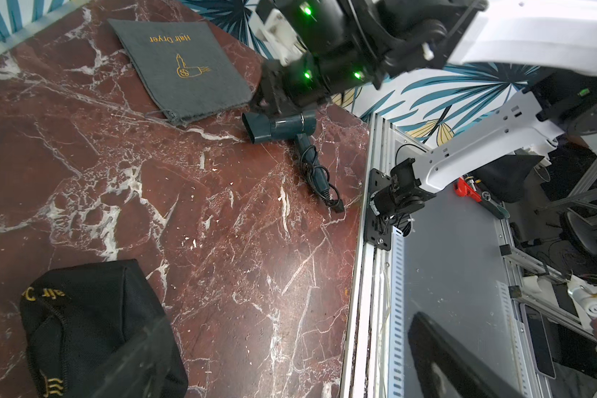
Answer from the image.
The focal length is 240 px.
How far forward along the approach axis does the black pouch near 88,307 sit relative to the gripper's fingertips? approx. 10.1 centimeters
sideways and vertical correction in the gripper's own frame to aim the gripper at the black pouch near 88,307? 20.0 centimeters left; 12.1 centimeters down
